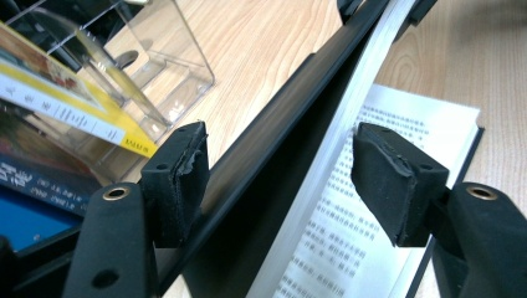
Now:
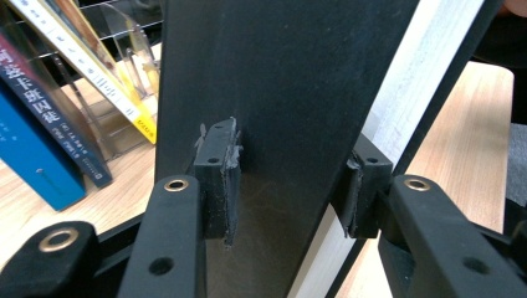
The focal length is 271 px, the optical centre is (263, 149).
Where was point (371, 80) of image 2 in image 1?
moved
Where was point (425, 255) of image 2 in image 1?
on the gripper
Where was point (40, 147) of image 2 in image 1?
[25, 213]
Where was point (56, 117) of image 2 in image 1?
[28, 176]
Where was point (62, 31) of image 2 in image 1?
out of view
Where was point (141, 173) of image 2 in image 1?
hidden
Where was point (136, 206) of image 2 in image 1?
hidden
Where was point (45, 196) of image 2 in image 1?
hidden
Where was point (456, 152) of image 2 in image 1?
[497, 72]
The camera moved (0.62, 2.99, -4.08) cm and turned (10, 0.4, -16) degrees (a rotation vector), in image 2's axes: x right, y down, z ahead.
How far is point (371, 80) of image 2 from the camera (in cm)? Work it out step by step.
In image 1: it moved, so can't triangulate
Depth ≈ 6.4 cm
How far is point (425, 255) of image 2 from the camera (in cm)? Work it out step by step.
In image 1: it moves with the camera, so can't triangulate
Depth ≈ 5.2 cm
